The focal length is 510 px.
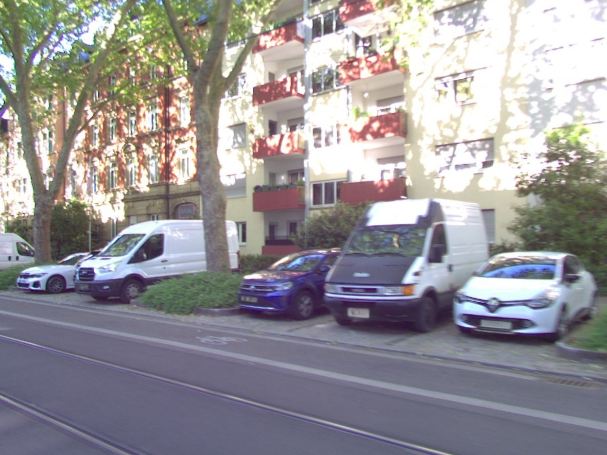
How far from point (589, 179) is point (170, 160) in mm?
24134

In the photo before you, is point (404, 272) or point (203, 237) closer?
point (404, 272)

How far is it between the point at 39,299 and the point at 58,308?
9.63ft

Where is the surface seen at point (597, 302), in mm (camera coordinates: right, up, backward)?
(5939, -1489, -10680)

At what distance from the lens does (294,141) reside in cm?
2561

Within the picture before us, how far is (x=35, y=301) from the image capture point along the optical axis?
52.9ft

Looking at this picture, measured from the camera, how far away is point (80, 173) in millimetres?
40167

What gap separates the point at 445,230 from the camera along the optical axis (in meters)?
10.5

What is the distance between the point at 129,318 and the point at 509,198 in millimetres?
14733

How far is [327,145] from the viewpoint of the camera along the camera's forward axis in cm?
2733

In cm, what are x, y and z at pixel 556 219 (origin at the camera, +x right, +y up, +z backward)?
(759, 25, -1587)

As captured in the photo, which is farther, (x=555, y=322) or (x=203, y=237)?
(x=203, y=237)

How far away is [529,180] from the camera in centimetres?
1694

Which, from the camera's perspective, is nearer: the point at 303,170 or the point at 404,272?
the point at 404,272

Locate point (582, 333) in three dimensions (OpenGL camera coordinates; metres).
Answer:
(4.34, -1.61, -8.21)

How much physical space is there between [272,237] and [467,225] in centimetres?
1666

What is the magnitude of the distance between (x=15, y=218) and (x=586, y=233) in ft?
152

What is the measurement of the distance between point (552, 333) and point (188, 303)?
25.4 ft

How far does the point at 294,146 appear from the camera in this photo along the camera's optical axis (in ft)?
84.0

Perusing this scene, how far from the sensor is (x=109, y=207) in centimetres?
3676

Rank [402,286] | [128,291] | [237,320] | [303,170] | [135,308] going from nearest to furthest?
[402,286]
[237,320]
[135,308]
[128,291]
[303,170]

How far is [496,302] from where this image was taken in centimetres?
858

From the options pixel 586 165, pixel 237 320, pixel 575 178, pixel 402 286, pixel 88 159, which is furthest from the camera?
pixel 88 159
